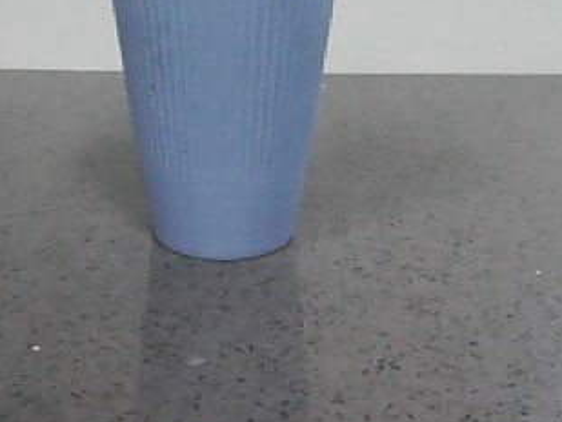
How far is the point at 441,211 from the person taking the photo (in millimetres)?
387

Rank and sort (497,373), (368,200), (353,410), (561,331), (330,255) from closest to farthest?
(353,410), (497,373), (561,331), (330,255), (368,200)

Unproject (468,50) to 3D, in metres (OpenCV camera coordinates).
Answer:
(0.120, -0.103, 0.590)

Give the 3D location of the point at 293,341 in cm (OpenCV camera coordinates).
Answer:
(0.4, 4.1, 28.2)

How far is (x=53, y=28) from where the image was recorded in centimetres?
56.0

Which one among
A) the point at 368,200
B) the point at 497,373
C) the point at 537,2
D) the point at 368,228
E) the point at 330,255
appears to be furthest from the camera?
the point at 537,2

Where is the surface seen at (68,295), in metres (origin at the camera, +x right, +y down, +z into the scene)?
(-0.073, 0.029, 0.304)

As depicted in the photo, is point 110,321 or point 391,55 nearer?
point 110,321

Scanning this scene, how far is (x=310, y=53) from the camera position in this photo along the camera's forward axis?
305 mm

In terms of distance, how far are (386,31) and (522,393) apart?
0.36 meters

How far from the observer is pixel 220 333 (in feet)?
0.93

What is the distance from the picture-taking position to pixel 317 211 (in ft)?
1.25

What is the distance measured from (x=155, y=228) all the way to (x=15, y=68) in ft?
0.90

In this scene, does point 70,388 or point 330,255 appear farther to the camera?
point 330,255

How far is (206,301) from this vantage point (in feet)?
0.99

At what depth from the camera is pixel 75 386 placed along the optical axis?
254 millimetres

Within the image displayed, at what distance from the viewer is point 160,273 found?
32.0 cm

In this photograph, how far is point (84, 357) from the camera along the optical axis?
0.27 m

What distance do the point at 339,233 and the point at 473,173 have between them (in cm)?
10.4

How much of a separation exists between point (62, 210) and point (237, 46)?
12.5 cm

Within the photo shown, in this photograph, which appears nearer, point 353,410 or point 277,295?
point 353,410

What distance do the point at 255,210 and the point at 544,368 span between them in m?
0.11

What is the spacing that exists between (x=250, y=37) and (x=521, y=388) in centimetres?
13.6
